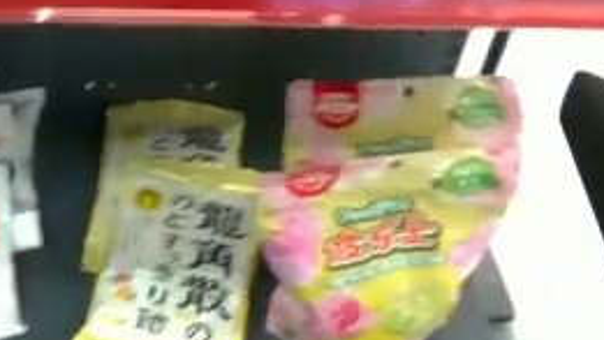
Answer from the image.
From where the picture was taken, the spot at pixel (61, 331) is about five hundred ninety-seven millimetres away.
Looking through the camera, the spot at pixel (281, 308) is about five hundred eighty-nine millimetres away.
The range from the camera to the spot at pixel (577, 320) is one thousand three hundred fifty-four millimetres.
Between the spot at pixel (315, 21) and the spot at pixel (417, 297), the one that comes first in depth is the spot at pixel (315, 21).
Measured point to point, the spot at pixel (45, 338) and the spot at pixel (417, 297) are two hundred ninety-one millimetres apart.
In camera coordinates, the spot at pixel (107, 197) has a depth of six hundred sixty-six millimetres.
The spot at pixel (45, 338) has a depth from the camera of five hundred ninety-one millimetres.
